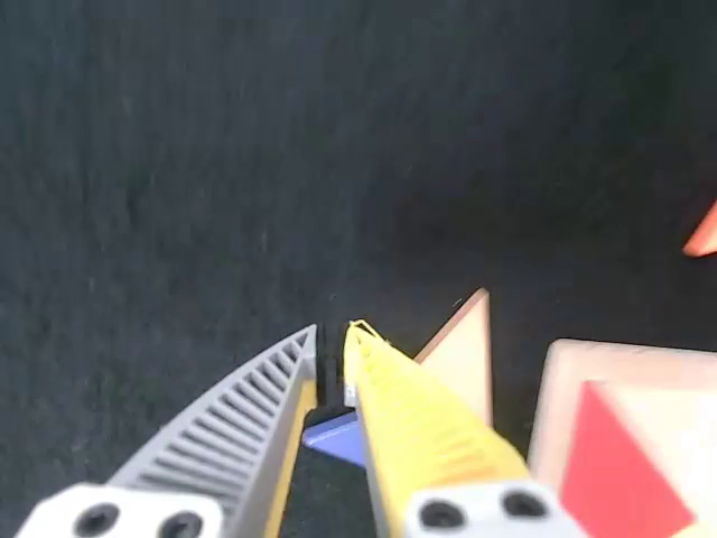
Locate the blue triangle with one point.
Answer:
[331, 433]

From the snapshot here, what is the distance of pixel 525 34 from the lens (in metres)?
0.147

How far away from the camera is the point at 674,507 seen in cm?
17.4

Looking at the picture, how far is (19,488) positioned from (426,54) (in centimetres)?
19.5

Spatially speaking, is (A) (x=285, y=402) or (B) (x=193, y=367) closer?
(A) (x=285, y=402)

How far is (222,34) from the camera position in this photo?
0.145m

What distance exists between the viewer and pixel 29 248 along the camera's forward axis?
0.512ft

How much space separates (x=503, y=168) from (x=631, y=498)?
0.394 feet

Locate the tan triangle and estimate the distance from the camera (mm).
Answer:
[465, 349], 159 mm

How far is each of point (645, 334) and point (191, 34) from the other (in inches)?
6.60

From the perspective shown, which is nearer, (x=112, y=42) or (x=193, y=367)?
(x=112, y=42)

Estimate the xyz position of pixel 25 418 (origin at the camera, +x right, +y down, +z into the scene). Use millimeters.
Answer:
(-106, 52, 168)

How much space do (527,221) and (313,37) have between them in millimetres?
84

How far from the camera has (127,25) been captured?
0.472 ft

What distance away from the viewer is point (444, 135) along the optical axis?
0.498 ft

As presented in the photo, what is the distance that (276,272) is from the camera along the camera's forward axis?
0.160m

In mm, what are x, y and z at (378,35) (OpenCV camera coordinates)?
(9, -65, 146)

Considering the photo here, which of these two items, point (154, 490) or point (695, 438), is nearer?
point (154, 490)

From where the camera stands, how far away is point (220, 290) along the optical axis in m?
0.160
